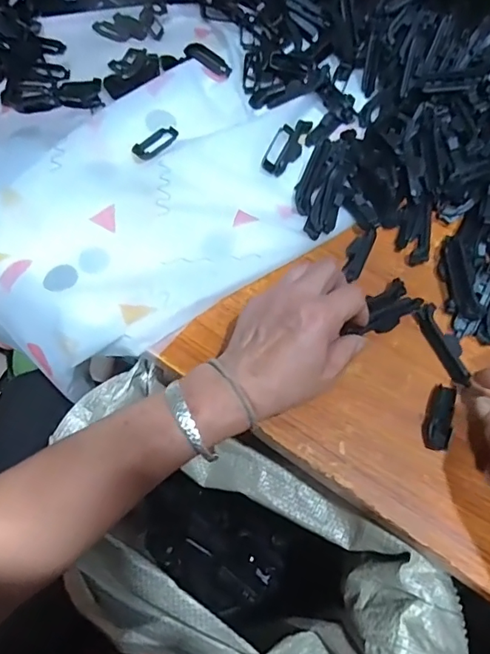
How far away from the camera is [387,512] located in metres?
0.358

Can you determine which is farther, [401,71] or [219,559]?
[219,559]

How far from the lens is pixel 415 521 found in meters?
0.355

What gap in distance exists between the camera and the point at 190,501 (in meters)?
0.675

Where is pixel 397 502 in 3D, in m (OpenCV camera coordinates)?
(0.114, 0.131, 0.361)

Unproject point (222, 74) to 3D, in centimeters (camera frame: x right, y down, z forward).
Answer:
(-2.5, -28.0, 53.8)

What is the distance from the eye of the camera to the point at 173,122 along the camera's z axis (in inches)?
20.08

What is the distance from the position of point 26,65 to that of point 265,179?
13.25 inches

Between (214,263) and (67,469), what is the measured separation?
8.46 inches

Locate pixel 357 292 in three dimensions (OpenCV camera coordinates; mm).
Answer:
(84, -26, 359)

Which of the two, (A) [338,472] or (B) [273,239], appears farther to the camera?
(B) [273,239]

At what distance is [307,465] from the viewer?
1.244 ft

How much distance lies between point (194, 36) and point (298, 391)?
495mm

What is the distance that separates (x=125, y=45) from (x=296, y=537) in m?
0.658

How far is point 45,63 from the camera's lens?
1.911ft

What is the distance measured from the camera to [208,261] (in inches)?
17.39

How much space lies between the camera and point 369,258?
1.491 ft

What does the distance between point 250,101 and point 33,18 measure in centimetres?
32.1

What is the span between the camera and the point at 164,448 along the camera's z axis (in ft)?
1.061

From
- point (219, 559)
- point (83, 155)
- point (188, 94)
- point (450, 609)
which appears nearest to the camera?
point (450, 609)

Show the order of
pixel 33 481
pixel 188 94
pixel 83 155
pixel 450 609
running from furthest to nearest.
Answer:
pixel 188 94 > pixel 83 155 > pixel 450 609 > pixel 33 481

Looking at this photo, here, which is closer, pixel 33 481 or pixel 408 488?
pixel 33 481

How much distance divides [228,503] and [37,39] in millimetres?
651
